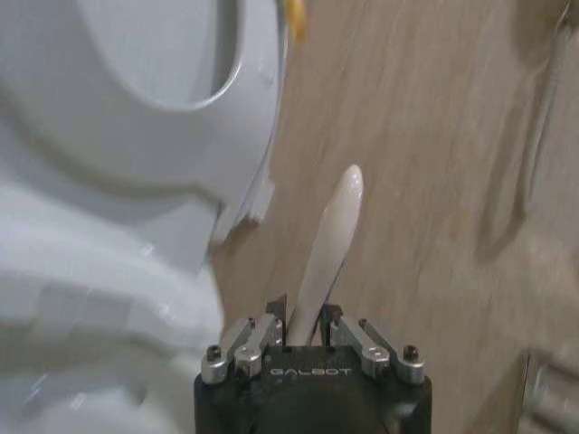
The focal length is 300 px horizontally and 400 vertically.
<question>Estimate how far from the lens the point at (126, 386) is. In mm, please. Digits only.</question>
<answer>320</answer>
